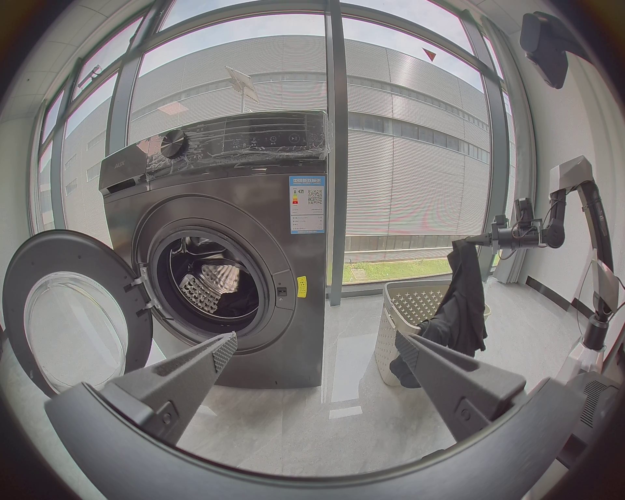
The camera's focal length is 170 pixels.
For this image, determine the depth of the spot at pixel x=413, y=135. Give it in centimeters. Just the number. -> 83.7
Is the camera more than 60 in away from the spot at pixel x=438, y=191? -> no
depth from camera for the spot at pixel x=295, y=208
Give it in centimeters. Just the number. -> 31.4
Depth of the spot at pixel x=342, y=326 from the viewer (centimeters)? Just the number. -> 87.2
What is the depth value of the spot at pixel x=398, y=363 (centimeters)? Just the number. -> 39.9
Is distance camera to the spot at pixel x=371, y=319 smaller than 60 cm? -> no
